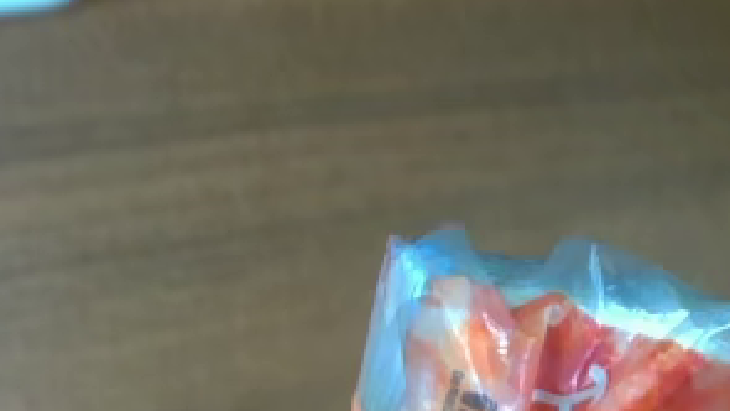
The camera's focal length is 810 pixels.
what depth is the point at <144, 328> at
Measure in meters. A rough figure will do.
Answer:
0.28 meters, roughly.
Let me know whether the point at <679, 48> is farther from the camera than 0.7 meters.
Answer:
no
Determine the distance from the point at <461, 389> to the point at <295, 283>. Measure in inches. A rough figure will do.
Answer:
approx 8 inches
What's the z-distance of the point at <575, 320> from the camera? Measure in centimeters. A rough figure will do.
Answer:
It's about 10 centimeters away.
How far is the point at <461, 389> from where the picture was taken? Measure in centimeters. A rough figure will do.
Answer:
Depth: 9 centimeters.
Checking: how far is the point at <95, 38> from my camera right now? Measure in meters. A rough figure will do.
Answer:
Close to 0.31 meters.
